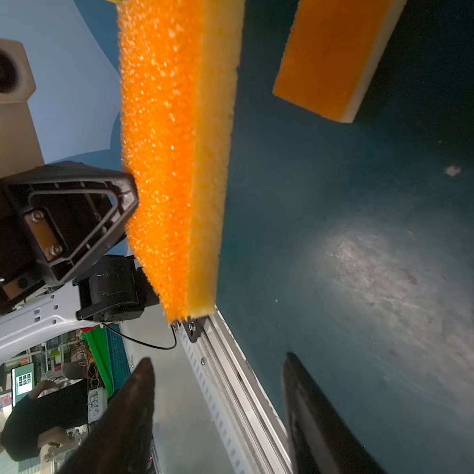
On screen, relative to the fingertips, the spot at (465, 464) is lower.
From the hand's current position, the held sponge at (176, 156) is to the left.
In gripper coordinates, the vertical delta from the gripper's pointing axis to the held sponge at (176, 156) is 6.4 centimetres up.
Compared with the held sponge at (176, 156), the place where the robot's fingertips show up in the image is lower.
